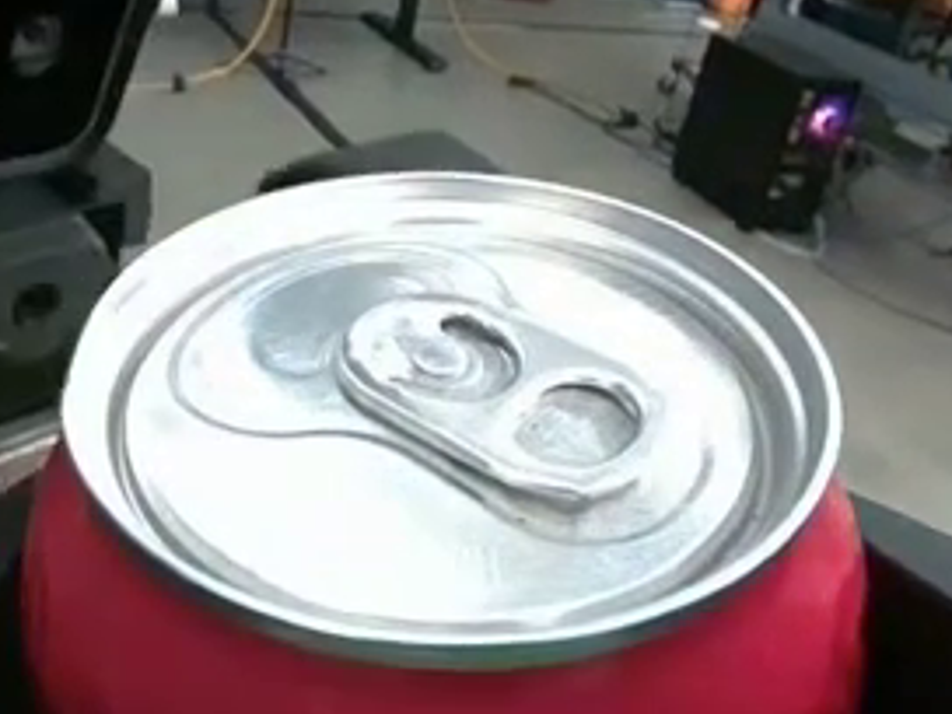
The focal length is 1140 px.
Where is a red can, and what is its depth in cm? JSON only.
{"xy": [449, 558], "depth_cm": 7.0}
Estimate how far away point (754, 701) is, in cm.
7.1
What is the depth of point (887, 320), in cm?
286.0
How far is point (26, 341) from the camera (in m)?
0.154
